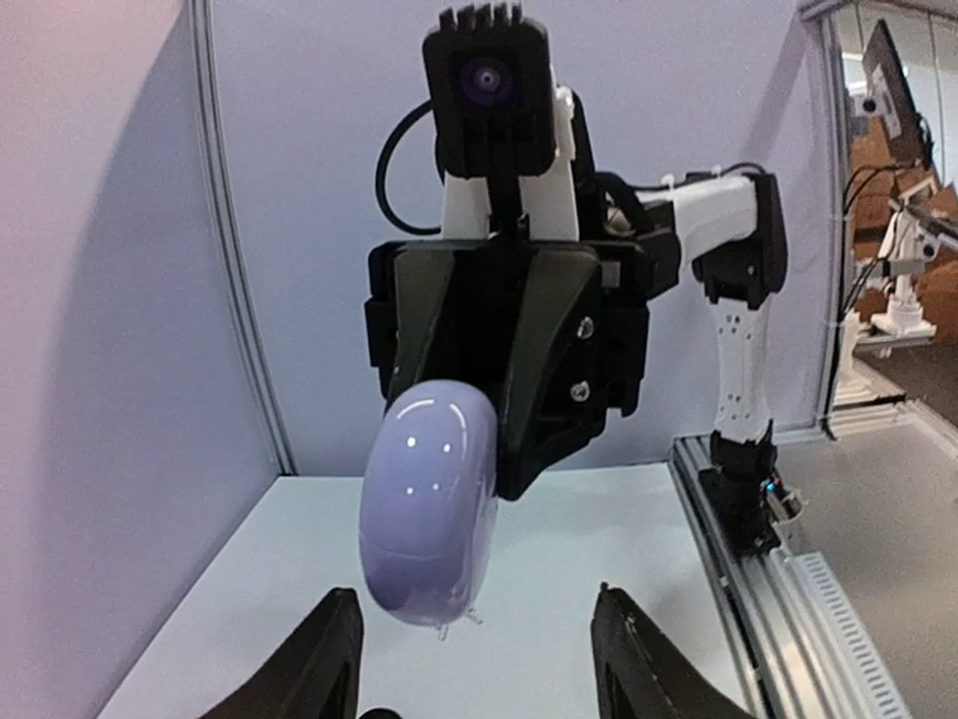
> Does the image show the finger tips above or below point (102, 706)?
Above.
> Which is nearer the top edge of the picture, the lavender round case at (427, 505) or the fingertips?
The lavender round case at (427, 505).
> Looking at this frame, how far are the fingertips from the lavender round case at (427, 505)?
3.3 cm.
